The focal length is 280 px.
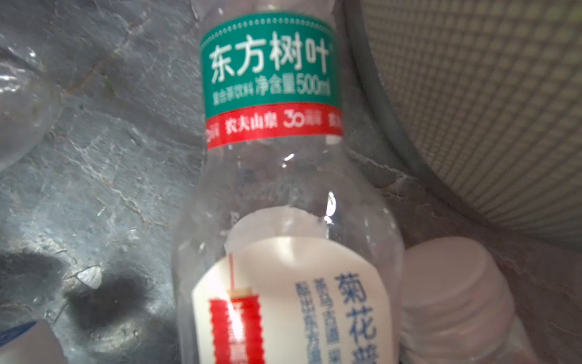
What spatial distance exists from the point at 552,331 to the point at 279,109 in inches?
7.03

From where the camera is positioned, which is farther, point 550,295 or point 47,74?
point 550,295

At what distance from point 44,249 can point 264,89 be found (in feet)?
0.35

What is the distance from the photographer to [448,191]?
0.399ft

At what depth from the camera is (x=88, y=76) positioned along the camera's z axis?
0.361 ft

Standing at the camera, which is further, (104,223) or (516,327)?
(104,223)

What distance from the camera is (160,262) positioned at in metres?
0.11

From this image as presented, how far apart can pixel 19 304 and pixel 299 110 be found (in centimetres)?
12.8

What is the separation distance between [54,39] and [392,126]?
135 mm

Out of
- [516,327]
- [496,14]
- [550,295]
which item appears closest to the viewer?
[496,14]

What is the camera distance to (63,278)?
10.7 centimetres

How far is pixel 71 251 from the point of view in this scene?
0.11 metres

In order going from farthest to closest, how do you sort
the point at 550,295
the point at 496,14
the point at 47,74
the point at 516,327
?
the point at 550,295
the point at 47,74
the point at 516,327
the point at 496,14

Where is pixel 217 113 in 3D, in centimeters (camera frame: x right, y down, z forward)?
(-1.8, -1.6, 7.0)

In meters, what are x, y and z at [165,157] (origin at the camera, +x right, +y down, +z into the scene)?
(-0.050, -0.009, 0.114)

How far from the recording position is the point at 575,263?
0.14 metres

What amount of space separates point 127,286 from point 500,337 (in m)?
0.13

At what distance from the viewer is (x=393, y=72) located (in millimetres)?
106

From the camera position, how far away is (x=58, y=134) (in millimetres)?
108

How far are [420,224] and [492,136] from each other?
58 mm

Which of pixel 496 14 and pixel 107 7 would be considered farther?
pixel 107 7

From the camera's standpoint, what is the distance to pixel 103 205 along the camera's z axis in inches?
4.33

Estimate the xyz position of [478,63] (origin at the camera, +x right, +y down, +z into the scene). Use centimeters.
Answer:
(4.8, -2.8, 7.4)
